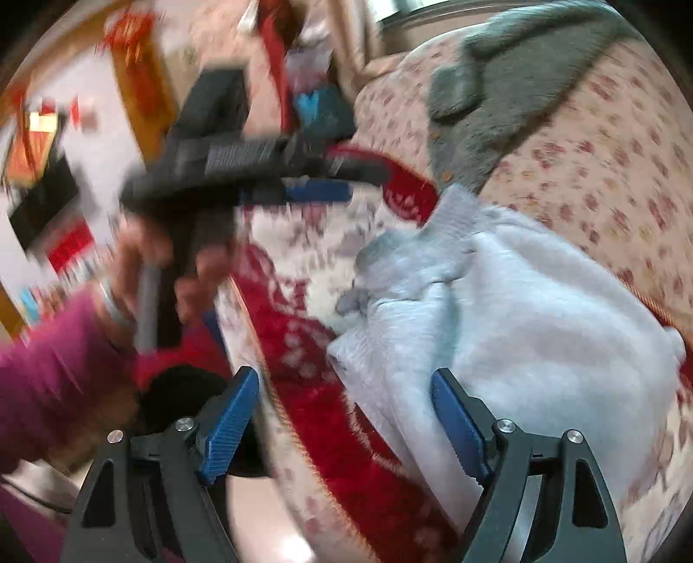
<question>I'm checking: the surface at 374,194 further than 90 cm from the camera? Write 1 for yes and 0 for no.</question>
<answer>0</answer>
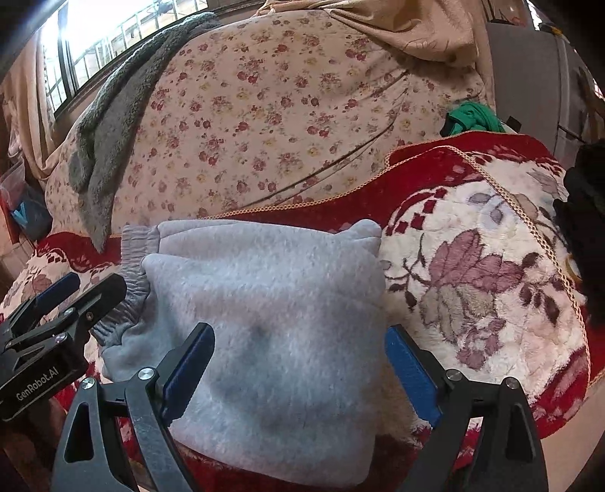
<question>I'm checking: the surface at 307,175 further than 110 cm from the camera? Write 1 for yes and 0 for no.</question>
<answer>0</answer>
